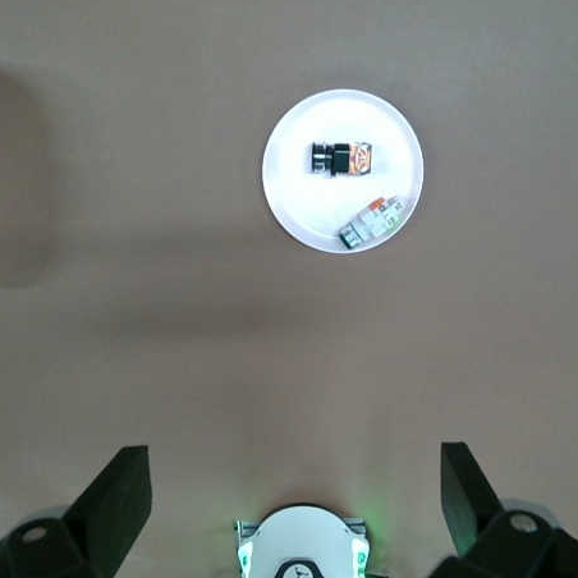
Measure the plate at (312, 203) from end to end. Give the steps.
Physical size ≈ 18.3 cm
Edges: (342, 90), (342, 252)
Size in the image = 252 - 90 = 162 px
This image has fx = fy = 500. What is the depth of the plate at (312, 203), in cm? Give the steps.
Distance = focal length * physical size / size in the image = 500 * 18.3 / 162 = 56.5 cm
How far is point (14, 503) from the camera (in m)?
0.689
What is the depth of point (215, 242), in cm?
59.9
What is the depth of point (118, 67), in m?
0.548
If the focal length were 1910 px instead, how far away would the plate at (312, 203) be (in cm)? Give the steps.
Distance = focal length * physical size / size in the image = 1910 * 18.3 / 162 = 215.8 cm
